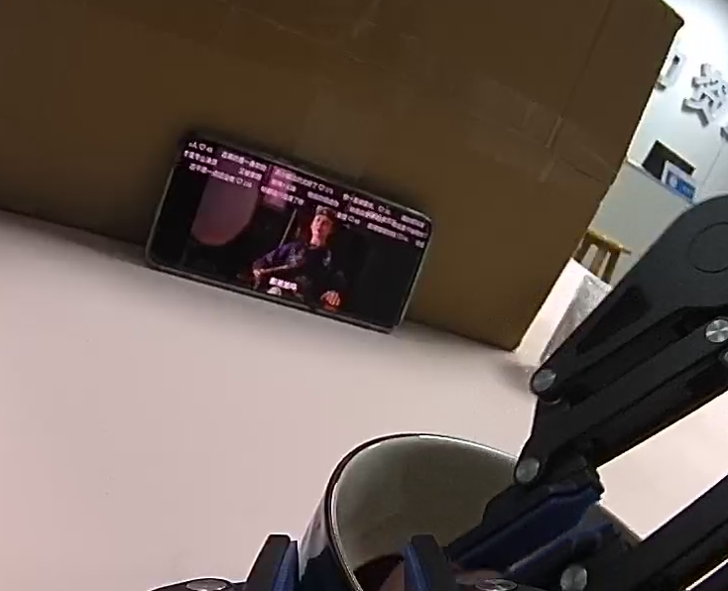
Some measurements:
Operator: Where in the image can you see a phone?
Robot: [290, 231]
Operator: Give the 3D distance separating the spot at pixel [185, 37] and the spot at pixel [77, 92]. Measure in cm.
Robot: Somewhere around 7.0 cm.
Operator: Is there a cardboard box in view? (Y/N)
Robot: Y
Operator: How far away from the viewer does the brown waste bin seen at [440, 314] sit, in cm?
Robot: This image doesn't seem to have a brown waste bin in it.
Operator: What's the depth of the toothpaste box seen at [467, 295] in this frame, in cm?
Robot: I can't answer that: there isn't a toothpaste box in the photo.
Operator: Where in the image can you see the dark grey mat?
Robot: I can't answer that: there isn't a dark grey mat in the photo.
